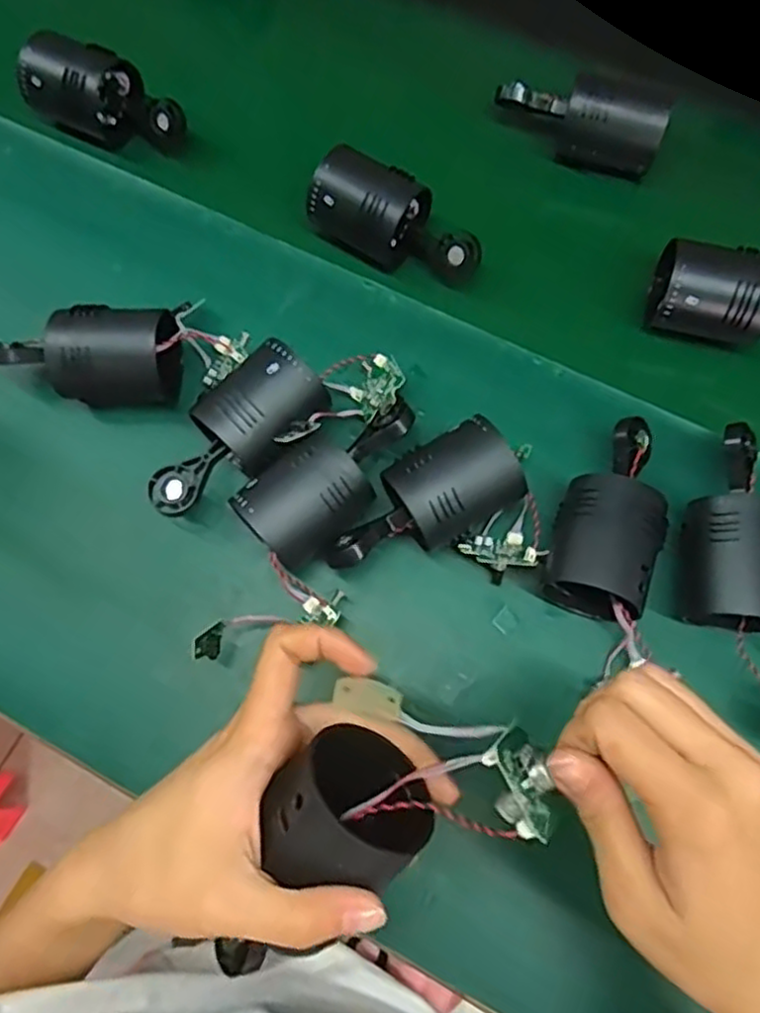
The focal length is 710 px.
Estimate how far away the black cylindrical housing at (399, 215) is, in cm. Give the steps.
Edges: (312, 175), (478, 268)
Actual size ≈ 12.6 cm
Size in pixels = √((478 - 312)² + (268 - 175)²) = 190 px
Depth = focal length · actual size / size in pixels = 710 · 12.6 / 190 = 47.1 cm
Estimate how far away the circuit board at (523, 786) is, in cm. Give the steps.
Edges: (512, 725), (530, 841)
Actual size ≈ 4.2 cm
Size in pixels = √((530 - 512)² + (841 - 725)²) = 117 px
Depth = focal length · actual size / size in pixels = 710 · 4.2 / 117 = 25.5 cm
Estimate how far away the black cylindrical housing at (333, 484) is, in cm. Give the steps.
Edges: (258, 538), (414, 413)
Actual size ≈ 11.6 cm
Size in pixels = √((414 - 258)² + (538 - 413)²) = 200 px
Depth = focal length · actual size / size in pixels = 710 · 11.6 / 200 = 41.2 cm
